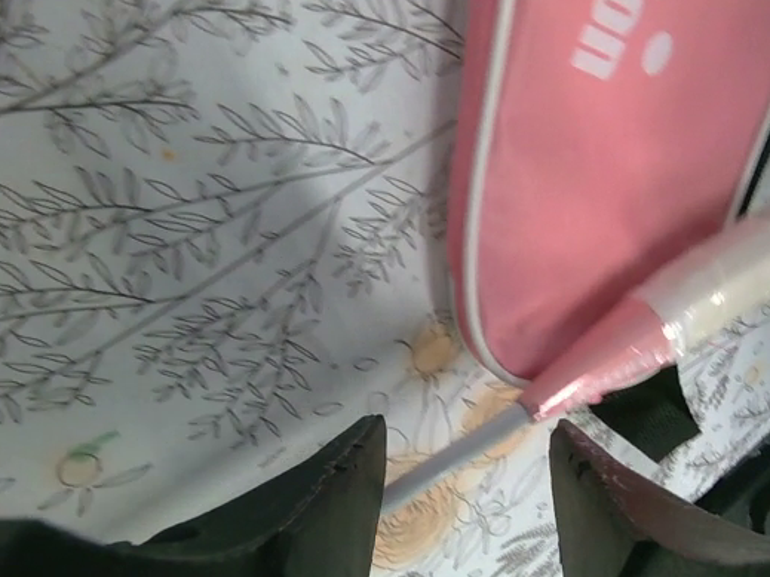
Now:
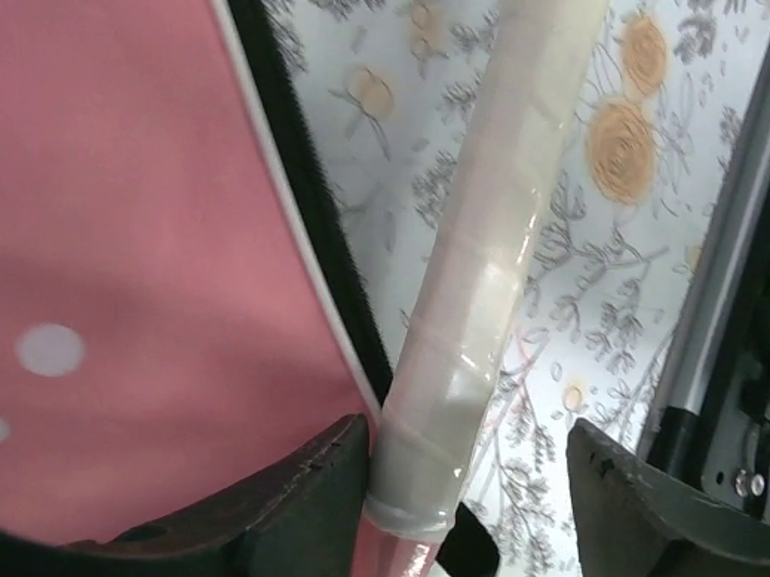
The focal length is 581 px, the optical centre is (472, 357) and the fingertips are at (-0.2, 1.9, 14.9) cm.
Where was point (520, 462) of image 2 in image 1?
[704, 389]
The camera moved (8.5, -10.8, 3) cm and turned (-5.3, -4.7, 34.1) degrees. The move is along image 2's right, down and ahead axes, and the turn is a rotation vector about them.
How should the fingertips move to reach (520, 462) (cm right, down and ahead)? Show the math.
Same point in image 1: (704, 389)
Lens distortion: small
Corrected for the turn = (704, 389) rotated by (5.3, 4.7, -34.1) degrees = (722, 182)
Disparity in y = 182 - 462 = -280 px
Pixels from centre = 182 - 357 = -175 px
Depth = (focal length * move down - pixels from centre * move ahead) / disparity = (581 * (-10.8) - (-175) * 3) / (-280) = (-6274.8 - (-525)) / (-280) = -5749.8 / (-280) = 20.5 cm
Right of the camera = (x - centre x) * depth / focal length = (520 - 472) * 20.5 / 581 = 1.7 cm
Down from the camera = (y - centre y) * depth / focal length = (462 - 357) * 20.5 / 581 = 3.7 cm
From the fingertips = (right, down, depth) - fingertips = (1.7, 3.7, 20.5) - (-0.2, 1.9, 14.9) = (1.9, 1.8, 5.6) cm
Between the fingers? no
